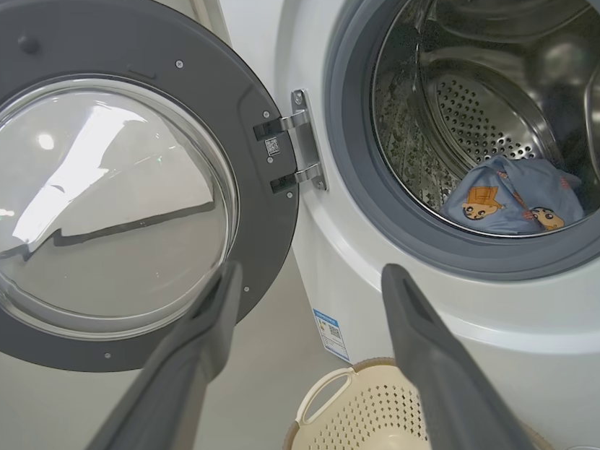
**What depth would a depth sensor at the camera report for the point at <119, 104> (cm)?**
34.8 cm

**What depth would a depth sensor at the camera report for the point at <34, 258> (cm)?**
37.0 cm

**What depth would a depth sensor at the camera report for the point at <169, 222> (cm)?**
40.8 cm

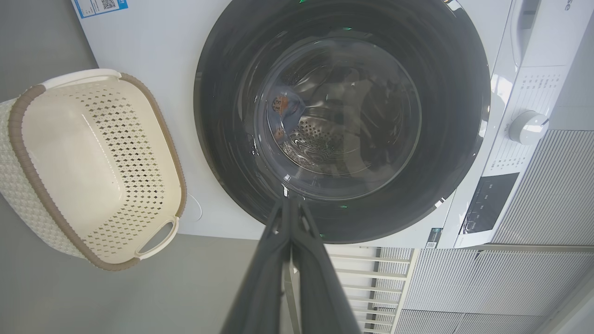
**What depth would a depth sensor at the camera report for the point at <345, 218> (cm)?**
43.3 cm

**What depth would a depth sensor at the camera report for the point at <255, 52> (cm)?**
34.2 cm

**What depth would a depth sensor at the camera report for the point at <49, 290> (cm)?**
33.2 cm

